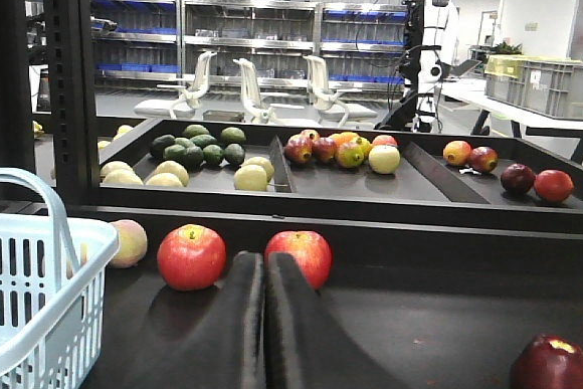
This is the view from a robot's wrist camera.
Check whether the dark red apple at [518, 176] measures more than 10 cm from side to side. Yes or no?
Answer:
no
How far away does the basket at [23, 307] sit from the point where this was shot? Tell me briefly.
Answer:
57.9 cm, roughly.
